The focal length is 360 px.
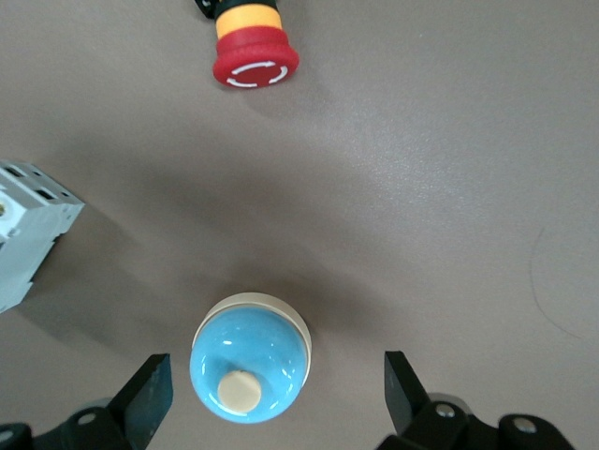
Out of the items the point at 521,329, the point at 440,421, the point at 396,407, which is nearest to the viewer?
the point at 440,421

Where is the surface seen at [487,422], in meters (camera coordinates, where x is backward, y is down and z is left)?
(-0.203, 0.111, -0.105)

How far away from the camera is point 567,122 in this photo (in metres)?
0.176

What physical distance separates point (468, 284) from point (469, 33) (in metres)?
0.125

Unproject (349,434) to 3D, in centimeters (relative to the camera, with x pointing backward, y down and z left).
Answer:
(-20.8, 12.0, -2.8)

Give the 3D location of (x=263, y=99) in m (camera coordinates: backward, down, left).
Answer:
(-0.180, -0.063, 0.019)

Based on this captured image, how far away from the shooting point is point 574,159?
17.9 cm

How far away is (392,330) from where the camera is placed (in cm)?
19.7

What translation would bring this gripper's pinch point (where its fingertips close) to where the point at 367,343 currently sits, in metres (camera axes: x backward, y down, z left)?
(-0.035, 0.004, -0.047)

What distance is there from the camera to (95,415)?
10.4cm

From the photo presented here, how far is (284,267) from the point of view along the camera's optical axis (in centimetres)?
19.4

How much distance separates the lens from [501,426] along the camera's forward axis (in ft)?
0.316

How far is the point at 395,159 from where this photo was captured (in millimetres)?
182

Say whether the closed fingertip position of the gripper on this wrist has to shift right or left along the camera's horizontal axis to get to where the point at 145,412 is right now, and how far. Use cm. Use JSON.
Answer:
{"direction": "left", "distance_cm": 4.3}

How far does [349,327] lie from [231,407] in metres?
0.073

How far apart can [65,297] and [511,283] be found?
243 millimetres

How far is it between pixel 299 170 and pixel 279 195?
0.055ft

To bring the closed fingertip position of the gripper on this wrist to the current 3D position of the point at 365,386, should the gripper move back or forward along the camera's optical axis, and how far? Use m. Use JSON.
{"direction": "forward", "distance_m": 0.039}

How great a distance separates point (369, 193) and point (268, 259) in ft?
0.207

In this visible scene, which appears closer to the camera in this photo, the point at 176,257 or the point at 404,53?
the point at 404,53

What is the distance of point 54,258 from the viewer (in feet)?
0.647

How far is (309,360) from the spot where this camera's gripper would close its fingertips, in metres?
0.032

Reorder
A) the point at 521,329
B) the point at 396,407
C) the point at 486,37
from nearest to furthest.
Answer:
1. the point at 396,407
2. the point at 486,37
3. the point at 521,329

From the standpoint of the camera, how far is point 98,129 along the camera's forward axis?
7.30 inches

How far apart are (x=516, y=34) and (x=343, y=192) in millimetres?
110

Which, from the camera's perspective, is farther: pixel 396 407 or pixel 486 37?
pixel 486 37

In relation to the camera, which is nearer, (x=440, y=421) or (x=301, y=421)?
(x=440, y=421)
